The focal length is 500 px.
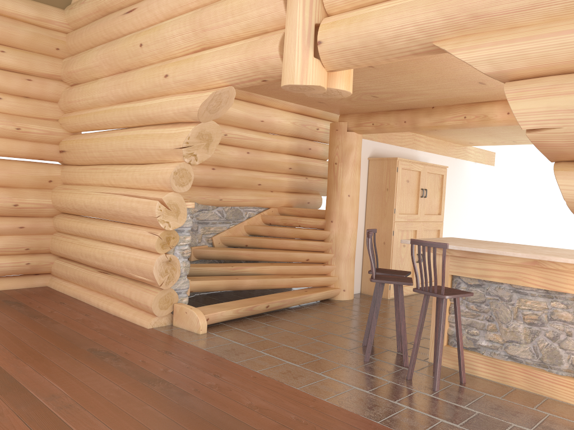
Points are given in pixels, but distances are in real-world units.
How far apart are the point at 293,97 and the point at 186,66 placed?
192cm

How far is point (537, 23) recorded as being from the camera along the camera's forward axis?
3.03 metres

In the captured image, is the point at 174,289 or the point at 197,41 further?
the point at 174,289

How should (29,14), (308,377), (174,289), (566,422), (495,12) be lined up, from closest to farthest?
(495,12) → (566,422) → (308,377) → (174,289) → (29,14)

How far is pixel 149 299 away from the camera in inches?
232

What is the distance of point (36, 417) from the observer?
137 inches

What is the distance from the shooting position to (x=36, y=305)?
6.64 metres

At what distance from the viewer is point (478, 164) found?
12.1 metres

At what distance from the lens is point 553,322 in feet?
14.6

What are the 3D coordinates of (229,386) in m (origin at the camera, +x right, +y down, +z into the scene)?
(-0.49, 1.47, 4.24)

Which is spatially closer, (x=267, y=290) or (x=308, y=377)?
(x=308, y=377)

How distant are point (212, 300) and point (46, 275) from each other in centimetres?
280

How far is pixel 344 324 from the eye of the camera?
6.57 m

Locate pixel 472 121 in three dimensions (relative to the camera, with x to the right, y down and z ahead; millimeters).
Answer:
(2487, -1253, 6672)

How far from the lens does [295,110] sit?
912 centimetres

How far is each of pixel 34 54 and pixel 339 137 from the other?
487 cm

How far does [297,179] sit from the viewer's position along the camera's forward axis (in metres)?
9.22

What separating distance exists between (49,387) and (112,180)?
3369mm

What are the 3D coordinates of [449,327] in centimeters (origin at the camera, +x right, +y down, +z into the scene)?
(168, 117, 514)

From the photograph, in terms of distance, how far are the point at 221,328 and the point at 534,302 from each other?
11.3ft

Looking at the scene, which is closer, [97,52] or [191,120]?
[191,120]

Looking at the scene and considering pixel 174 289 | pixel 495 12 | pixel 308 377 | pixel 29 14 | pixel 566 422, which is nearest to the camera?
pixel 495 12

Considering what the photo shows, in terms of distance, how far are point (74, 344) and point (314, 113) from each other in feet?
19.9
